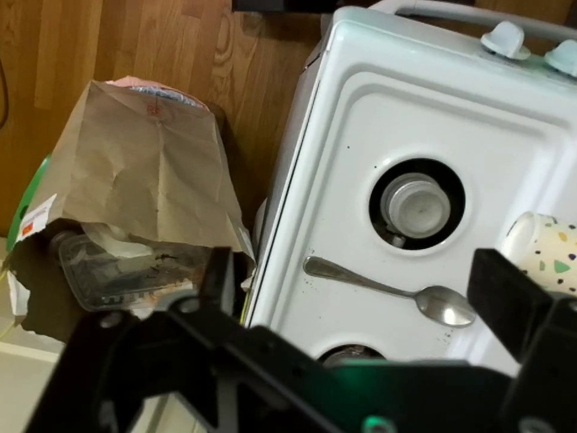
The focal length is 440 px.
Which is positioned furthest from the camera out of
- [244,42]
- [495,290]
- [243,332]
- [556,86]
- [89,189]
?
[244,42]

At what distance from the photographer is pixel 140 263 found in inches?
25.46

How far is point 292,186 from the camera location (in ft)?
1.492

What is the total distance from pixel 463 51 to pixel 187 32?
3.591 ft

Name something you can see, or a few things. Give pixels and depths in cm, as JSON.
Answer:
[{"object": "spoon", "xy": [401, 293], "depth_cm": 50.1}, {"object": "brown paper bag", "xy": [155, 162], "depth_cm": 64.0}, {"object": "stovetop", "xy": [497, 144], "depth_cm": 46.3}]

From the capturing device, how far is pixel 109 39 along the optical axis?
1.359m

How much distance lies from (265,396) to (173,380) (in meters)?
0.042

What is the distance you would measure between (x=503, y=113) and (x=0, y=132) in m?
1.553

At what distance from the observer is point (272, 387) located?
0.081 meters

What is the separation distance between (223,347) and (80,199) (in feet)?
1.632

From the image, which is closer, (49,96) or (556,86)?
(556,86)

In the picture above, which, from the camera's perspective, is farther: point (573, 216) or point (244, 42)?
point (244, 42)

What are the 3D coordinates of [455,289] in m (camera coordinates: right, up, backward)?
(0.187, -0.082, -0.505)

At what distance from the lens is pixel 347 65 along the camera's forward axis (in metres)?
0.422

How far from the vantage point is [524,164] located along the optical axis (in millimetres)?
468

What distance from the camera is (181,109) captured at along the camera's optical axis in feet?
2.644

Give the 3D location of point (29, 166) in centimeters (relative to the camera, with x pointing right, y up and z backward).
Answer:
(-89.0, 17.2, -147.2)

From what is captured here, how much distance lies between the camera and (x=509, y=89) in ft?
1.434
